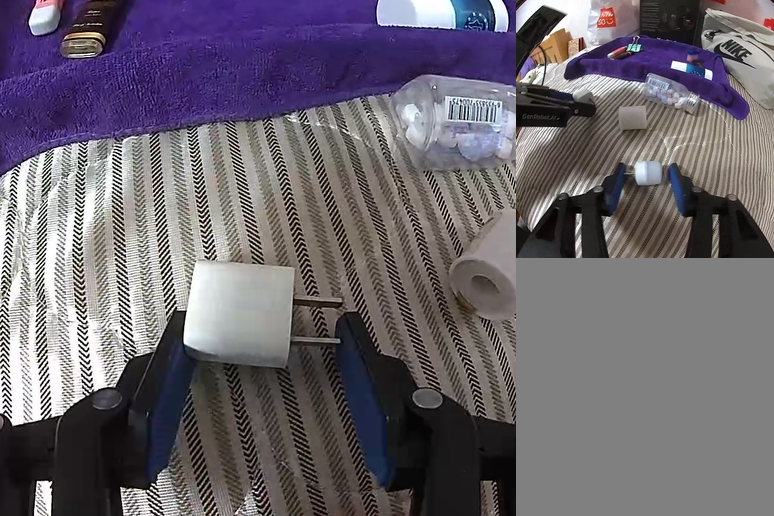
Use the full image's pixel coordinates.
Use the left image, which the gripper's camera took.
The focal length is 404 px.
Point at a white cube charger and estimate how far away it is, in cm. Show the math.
Pixel: (239, 322)
Edge pixels: (186, 309), (292, 318)
Apparent span = sqrt((292 - 186)**2 + (318 - 309)**2) = 106 px
True span ~ 2.8 cm
Distance from the camera = focal length * true span / apparent span = 404 * 2.8 / 106 = 10.7 cm
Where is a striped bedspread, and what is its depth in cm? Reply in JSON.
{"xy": [74, 289], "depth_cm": 12.8}
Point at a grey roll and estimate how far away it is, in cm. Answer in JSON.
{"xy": [498, 273], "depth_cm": 11.7}
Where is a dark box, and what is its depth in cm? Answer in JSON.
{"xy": [97, 10], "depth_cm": 17.6}
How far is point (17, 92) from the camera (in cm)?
12.3
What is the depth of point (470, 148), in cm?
15.1
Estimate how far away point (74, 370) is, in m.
0.116
